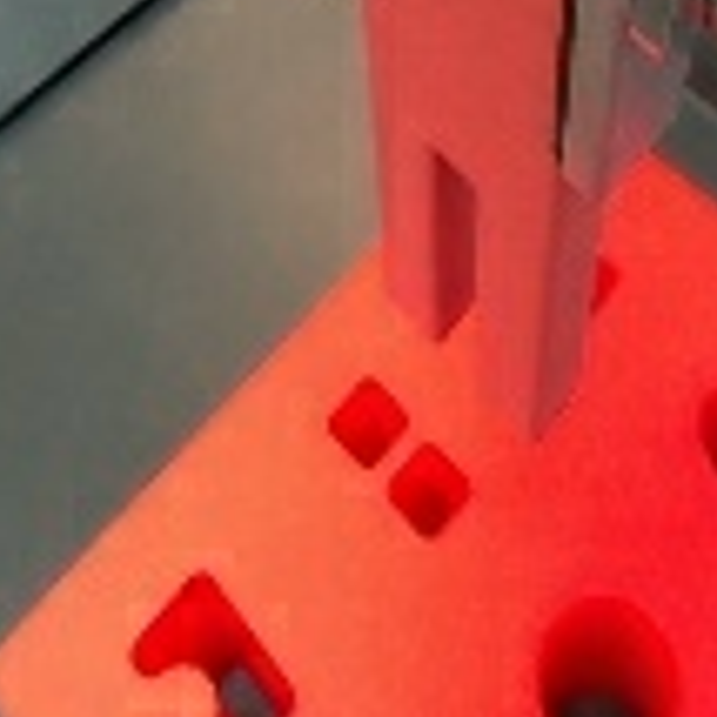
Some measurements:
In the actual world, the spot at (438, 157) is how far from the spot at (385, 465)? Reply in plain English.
Between the spot at (438, 157) and the spot at (385, 465), the distance is 14.4 cm.
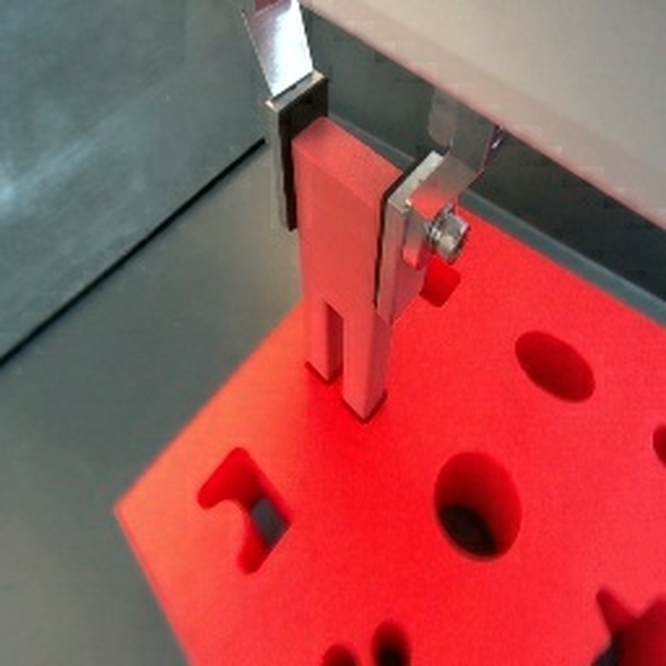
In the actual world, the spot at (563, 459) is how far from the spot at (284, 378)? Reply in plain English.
Between the spot at (563, 459) and the spot at (284, 378), the distance is 13.2 cm.
